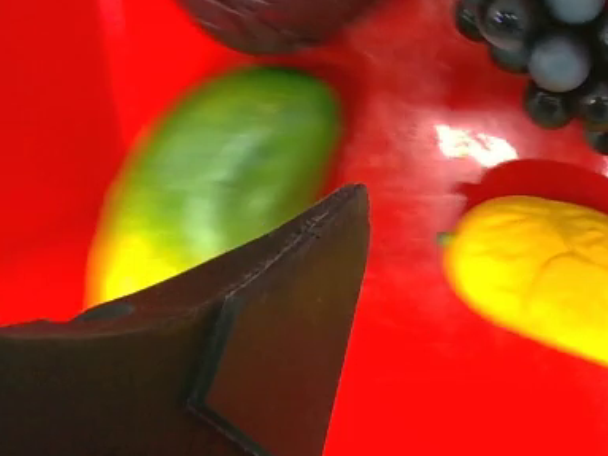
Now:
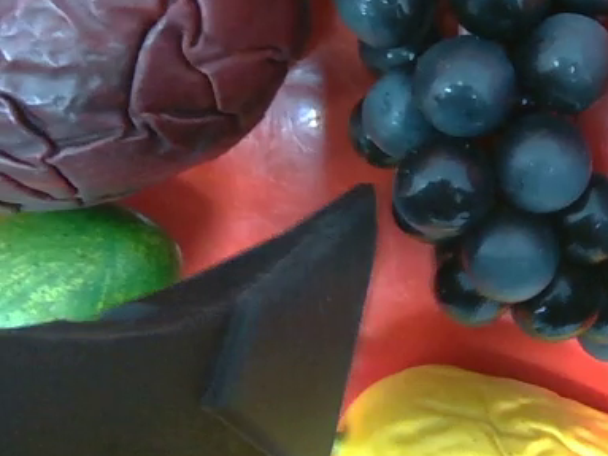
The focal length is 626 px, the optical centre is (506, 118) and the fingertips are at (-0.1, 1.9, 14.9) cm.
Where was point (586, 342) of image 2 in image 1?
out of view
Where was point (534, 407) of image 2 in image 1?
[591, 216]
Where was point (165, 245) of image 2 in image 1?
[334, 92]
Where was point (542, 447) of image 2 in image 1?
[595, 235]
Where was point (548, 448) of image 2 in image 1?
[601, 236]
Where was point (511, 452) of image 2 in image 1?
[571, 235]
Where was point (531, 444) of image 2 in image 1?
[586, 232]
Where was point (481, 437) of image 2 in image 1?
[549, 226]
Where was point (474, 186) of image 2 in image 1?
[526, 9]
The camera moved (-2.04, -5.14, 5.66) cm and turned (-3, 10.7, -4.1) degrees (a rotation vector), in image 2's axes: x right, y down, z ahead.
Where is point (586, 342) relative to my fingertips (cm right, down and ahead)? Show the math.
Same point in image 1: out of view, so can't triangulate
Depth ≈ 14.0 cm
Right of the camera = (x - centre x) × depth / focal length = (586 - 506) × 14.0 / 626 = 1.8 cm
Down from the camera = (y - centre y) × depth / focal length = (342 - 118) × 14.0 / 626 = 5.0 cm
From the fingertips = (right, down, depth) - fingertips = (1.8, 5.0, 14.0) - (-0.1, 1.9, 14.9) = (1.9, 3.1, -0.9) cm
If I closed now, would that point be between the fingertips? maybe
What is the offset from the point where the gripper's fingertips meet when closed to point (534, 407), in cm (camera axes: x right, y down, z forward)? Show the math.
Same point in image 1: (591, 216)
Lens distortion: small
Without the rotation = (591, 216) rotated by (3, -10.7, 4.1) degrees = (467, 184)
Parallax in y = 184 - 407 = -223 px
Pixels from centre = 184 - 118 = 66 px
Depth = (focal length × move down - pixels from centre × move ahead) / parallax = (626 × (-5.14) - 66 × 5.66) / (-223) = (-3217.64 - 373.56) / (-223) = -3591.2 / (-223) = 16.1 cm
Right of the camera = (x - centre x) × depth / focal length = (534 - 506) × 16.1 / 626 = 0.7 cm
Down from the camera = (y - centre y) × depth / focal length = (407 - 118) × 16.1 / 626 = 7.4 cm
From the fingertips = (right, down, depth) - fingertips = (0.7, 7.4, 16.1) - (-0.1, 1.9, 14.9) = (0.8, 5.5, 1.2) cm
If I closed now, would that point be between the fingertips? no
